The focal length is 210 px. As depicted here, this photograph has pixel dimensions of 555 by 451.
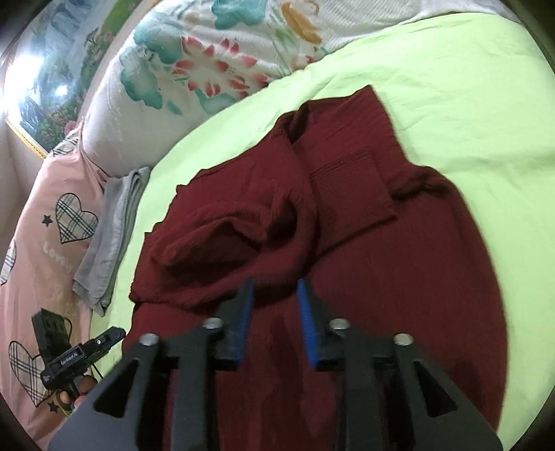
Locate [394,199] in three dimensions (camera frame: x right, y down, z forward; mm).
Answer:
(86, -21, 136)

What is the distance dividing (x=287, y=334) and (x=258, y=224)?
10.0 cm

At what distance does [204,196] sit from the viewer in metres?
0.307

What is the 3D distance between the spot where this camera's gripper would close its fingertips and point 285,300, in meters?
0.034

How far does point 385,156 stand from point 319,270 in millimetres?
111

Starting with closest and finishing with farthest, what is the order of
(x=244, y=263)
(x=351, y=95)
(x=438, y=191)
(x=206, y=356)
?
(x=206, y=356)
(x=438, y=191)
(x=244, y=263)
(x=351, y=95)

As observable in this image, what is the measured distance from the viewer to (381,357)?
62 millimetres

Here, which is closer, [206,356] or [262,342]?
[206,356]

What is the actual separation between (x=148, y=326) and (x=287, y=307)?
9.57 inches

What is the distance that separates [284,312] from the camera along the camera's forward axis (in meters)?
0.150

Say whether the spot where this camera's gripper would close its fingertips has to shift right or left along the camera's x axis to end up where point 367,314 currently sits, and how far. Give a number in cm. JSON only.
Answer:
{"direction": "right", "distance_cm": 5.3}

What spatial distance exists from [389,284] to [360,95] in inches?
8.93

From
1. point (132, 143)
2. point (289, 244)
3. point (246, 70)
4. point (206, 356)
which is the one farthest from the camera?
point (132, 143)

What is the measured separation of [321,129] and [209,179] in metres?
0.183

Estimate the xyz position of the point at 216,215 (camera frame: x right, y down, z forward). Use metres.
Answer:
(-0.065, -0.016, 0.235)

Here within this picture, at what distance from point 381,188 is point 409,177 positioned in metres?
0.024

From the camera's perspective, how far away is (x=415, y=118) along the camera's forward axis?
164 millimetres

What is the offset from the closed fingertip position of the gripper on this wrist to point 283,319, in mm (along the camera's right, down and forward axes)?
(5, 29, 17)

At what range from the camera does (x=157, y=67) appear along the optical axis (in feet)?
1.147

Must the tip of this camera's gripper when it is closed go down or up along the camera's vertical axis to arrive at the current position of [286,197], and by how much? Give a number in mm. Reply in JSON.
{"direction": "up", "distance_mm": 61}

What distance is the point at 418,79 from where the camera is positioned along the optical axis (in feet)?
0.568

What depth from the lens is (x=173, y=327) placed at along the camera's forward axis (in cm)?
22.7

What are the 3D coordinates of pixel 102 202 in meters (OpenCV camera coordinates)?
(-0.702, -0.108, 0.659)

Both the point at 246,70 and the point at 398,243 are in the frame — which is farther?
the point at 246,70

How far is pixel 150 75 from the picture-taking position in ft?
1.197

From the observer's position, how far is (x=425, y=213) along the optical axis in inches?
4.37

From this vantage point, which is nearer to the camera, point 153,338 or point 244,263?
point 153,338
